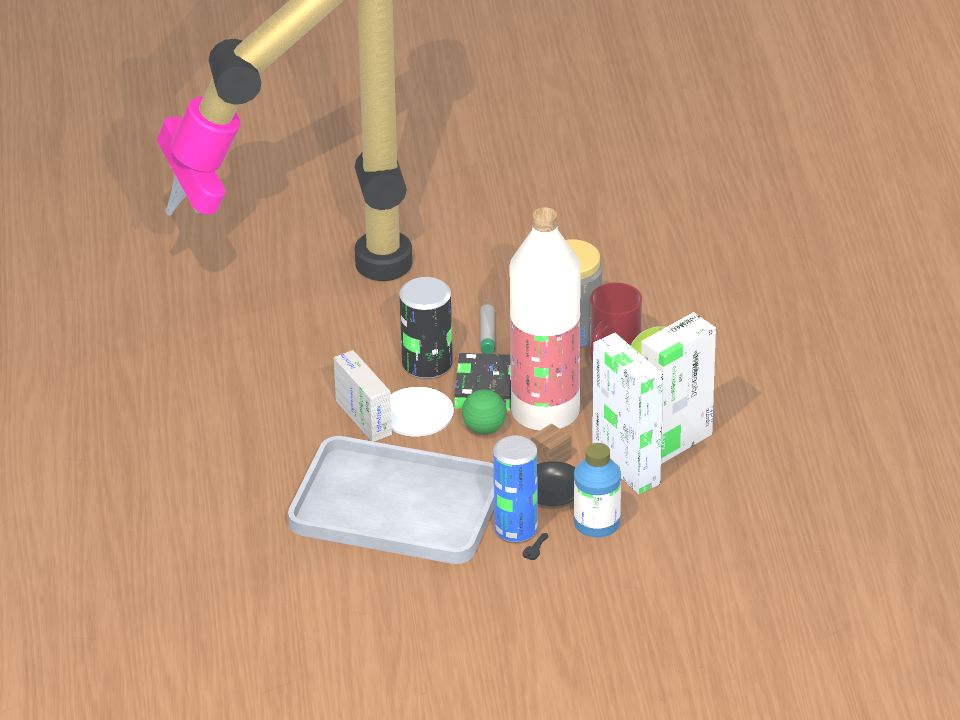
Work out how far the ball at <484, 411> is from the camera's viewpoint. Measure in cm. A rough figure will do. Return JSON.
=> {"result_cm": 452}
Next, the distance between the bottle at <597, 493> and the surface at <285, 295>. Measure in cm. A rough figure will do. Return JSON.
=> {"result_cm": 64}
The bottle at <597, 493> is how far from the camera in cm? A rough figure will do. Return JSON.
=> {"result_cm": 435}
How far away does the tray at <394, 499> sit from the point where this was shot in cm? A rough figure will do. Return JSON.
=> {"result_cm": 446}
Calculate the distance from the box at <362, 396> to the tray at <394, 499>. Measure in cm. A rough figure will do. Return JSON.
=> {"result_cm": 15}
Tell me which of the surface at <758, 35> and the surface at <429, 524> sits nearer to the lens. Return JSON.
=> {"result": "surface at <429, 524>"}
How far would I have to move to get from the surface at <657, 436> to the ball at <484, 411> in a straight line in cm? A rough figure will do. Return JSON.
=> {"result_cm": 24}
